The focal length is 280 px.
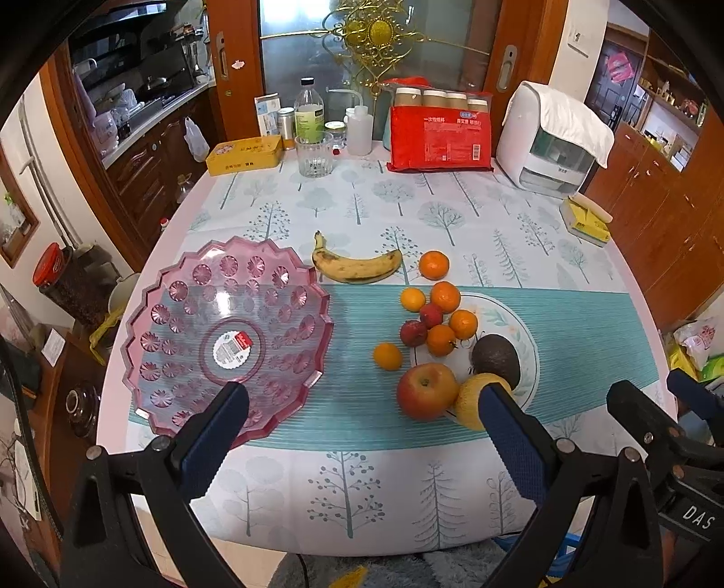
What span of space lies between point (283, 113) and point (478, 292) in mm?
613

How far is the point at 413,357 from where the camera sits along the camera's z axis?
352mm

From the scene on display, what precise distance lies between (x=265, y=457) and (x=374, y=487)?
12.8cm

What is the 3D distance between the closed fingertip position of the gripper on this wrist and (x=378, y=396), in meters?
0.21

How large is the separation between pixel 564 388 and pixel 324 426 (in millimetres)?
355

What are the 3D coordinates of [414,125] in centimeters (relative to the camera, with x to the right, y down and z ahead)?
(11.6, -39.3, 50.3)

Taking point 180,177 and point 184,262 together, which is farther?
point 180,177

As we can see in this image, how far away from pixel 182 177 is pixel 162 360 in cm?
157.7

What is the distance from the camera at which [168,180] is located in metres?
1.25

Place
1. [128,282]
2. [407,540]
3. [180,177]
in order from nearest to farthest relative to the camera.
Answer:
[407,540]
[128,282]
[180,177]

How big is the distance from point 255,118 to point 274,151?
0.20 metres

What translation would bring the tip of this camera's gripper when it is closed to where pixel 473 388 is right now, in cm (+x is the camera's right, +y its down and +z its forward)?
(12.3, 5.4, 14.5)

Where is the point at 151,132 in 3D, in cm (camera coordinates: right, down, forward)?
(-114.6, -95.6, 97.0)

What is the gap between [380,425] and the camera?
30.4 cm

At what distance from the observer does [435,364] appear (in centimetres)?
29.7

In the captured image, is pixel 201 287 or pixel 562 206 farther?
pixel 562 206

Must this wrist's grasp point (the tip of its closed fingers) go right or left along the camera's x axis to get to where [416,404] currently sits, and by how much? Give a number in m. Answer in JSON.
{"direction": "right", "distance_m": 0.058}

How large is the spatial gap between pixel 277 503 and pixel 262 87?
877 millimetres

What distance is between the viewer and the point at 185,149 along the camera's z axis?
4.409 feet

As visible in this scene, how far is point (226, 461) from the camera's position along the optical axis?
26.5 cm

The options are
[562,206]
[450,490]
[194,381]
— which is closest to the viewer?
[450,490]

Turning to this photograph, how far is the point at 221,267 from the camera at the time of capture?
1.184 feet

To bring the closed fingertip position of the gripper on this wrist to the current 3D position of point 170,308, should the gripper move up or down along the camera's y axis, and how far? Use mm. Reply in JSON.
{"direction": "up", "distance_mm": 32}

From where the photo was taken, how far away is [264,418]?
24.5cm

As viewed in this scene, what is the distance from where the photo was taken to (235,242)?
1.163ft

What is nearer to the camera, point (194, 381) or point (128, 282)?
point (194, 381)

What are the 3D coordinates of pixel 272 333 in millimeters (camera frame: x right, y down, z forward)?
(-115, 35, 351)
